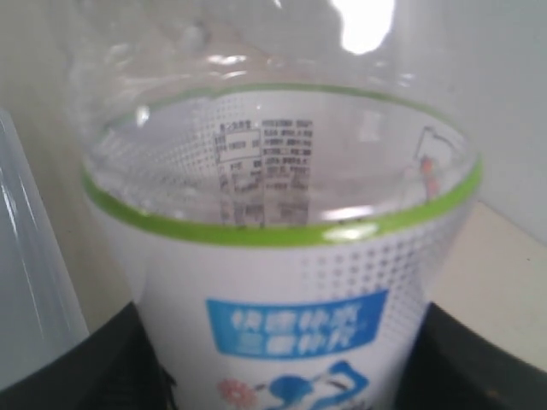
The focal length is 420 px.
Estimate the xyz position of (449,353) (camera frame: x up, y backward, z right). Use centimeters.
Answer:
(-2.7, -7.0, 2.9)

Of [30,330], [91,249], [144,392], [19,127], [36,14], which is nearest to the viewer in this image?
[144,392]

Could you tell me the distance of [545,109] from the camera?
30.9 cm

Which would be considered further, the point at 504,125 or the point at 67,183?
the point at 504,125

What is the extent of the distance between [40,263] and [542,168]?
34.4 centimetres

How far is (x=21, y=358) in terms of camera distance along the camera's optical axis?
0.587ft

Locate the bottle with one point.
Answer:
[282, 282]

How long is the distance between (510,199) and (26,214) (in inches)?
13.72

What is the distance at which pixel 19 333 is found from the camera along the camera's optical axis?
18.7 centimetres

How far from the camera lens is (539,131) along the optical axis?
317 millimetres

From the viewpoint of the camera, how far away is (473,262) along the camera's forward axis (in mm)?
304

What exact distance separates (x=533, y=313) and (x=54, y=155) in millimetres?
334

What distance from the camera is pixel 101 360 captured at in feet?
0.23

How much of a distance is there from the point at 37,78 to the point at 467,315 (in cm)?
37.1

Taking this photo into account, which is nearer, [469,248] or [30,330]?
[30,330]

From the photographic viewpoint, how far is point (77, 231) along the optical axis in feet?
0.79

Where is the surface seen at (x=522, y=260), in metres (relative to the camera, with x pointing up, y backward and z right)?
(-0.052, -0.320, 0.188)

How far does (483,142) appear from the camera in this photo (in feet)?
1.15
